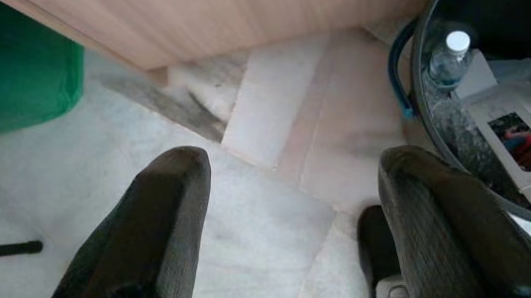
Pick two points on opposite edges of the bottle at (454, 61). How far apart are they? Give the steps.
Physical size ≈ 5.4 cm
Opposite edges: (436, 50), (467, 70)
Size in the image = √((467 − 436)² + (70 − 50)²) = 37 px
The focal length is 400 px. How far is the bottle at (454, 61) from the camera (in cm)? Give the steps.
Depth = focal length × physical size ÷ size in the image = 400 × 5.4 ÷ 37 = 58.4 cm
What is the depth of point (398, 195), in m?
0.088
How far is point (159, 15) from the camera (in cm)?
48.0
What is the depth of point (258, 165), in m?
0.700
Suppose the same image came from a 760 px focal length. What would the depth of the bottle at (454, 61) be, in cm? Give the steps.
Depth = focal length × physical size ÷ size in the image = 760 × 5.4 ÷ 37 = 110.9 cm
